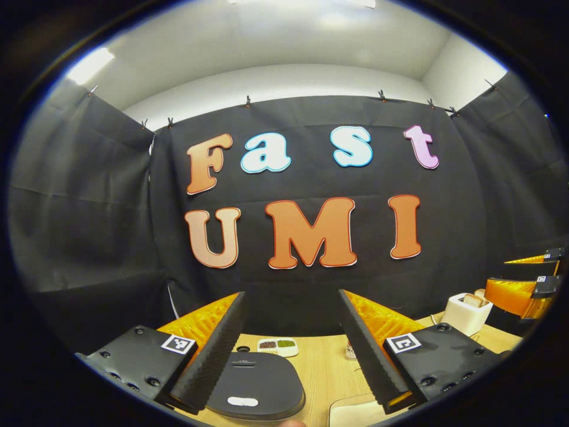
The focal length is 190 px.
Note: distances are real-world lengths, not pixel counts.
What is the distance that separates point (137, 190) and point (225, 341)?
1.088 metres

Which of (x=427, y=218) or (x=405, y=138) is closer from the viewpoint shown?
(x=427, y=218)

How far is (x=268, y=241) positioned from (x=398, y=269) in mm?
545

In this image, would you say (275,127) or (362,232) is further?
(275,127)

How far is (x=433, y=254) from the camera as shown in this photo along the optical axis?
0.589 metres

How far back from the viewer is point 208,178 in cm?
84.3

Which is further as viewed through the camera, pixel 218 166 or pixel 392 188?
pixel 218 166

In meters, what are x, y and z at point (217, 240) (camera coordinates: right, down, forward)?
(-0.299, 0.135, 0.796)

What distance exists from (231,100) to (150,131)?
0.605 meters

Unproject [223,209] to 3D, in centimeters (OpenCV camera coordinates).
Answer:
(-26.7, -2.3, 80.2)

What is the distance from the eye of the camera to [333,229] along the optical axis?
0.700 metres

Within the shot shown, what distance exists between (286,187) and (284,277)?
1.348ft

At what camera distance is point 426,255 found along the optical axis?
0.598 metres

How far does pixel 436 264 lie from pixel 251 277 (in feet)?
2.619

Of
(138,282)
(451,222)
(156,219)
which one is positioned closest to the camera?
(451,222)

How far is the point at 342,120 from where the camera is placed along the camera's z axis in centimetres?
77.5

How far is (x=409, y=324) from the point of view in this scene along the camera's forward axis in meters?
0.074

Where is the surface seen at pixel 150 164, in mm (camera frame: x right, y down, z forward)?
(-838, -350, 930)

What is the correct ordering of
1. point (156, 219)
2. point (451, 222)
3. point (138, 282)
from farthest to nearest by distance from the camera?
point (156, 219) > point (138, 282) > point (451, 222)

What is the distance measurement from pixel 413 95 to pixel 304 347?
1.657m

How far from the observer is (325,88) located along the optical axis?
892 millimetres

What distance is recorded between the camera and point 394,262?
632 millimetres

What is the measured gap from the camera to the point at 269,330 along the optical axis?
2.322 feet
